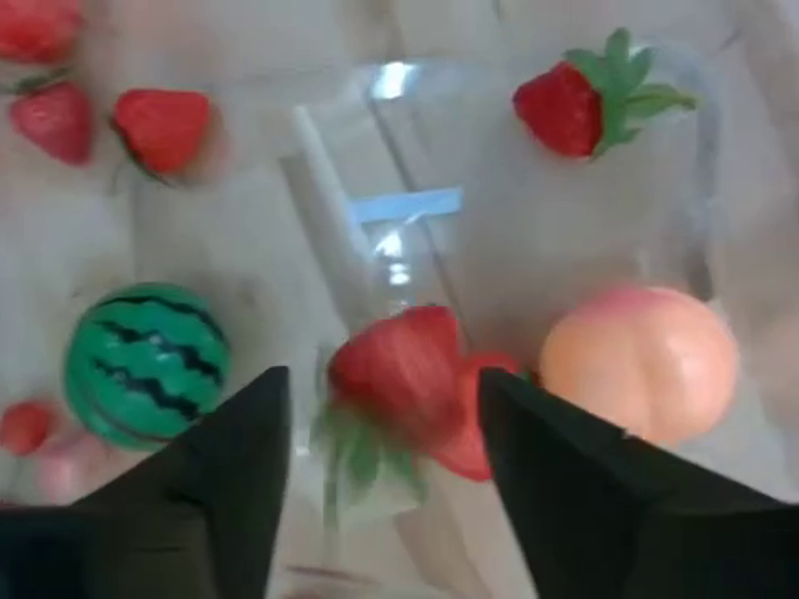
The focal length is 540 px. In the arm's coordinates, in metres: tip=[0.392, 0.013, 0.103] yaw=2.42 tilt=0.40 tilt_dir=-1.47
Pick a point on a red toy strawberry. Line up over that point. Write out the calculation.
Red toy strawberry: at (585, 105)
Spot straight below the gripper: (457, 322)
Gap right in the image ≈ 0.040 m
Gap up in the image ≈ 0.073 m
Image right, in the arm's axes = (cos(yaw), sin(yaw)) = (cos(2.42), sin(2.42)) = (-0.751, 0.661)
Image up, in the arm's axes = (-sin(yaw), cos(yaw)) = (-0.661, -0.751)
Move = gap right × image right + gap up × image up = 0.040 × (-0.751, 0.661) + 0.073 × (-0.661, -0.751) = (-0.078, -0.028) m
Goal = tip + move = (0.392, 0.013) + (-0.078, -0.028) = (0.314, -0.015) m
Distance to move = √((-0.078)² + (-0.028)²) = 0.083 m
Lined up before moving (within 0.02 m)? 0.083 ≥ 0.02, so no
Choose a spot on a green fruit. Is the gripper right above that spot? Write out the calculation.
Green fruit: at (147, 358)
Spot straight below the gripper: (457, 322)
Gap right in the image ≈ -0.095 m
Gap up in the image ≈ -0.008 m
Image right, in the arm's axes = (cos(yaw), sin(yaw)) = (cos(2.42), sin(2.42)) = (-0.751, 0.661)
Image up, in the arm's axes = (-sin(yaw), cos(yaw)) = (-0.661, -0.751)
Move = gap right × image right + gap up × image up = -0.095 × (-0.751, 0.661) + (-0.008) × (-0.661, -0.751) = (0.077, -0.057) m
Goal = tip + move = (0.392, 0.013) + (0.077, -0.057) = (0.469, -0.044) m
Distance to move = √(0.077² + (-0.057)²) = 0.096 m
Lined up (within 0.02 m)? 0.096 ≥ 0.02, so no
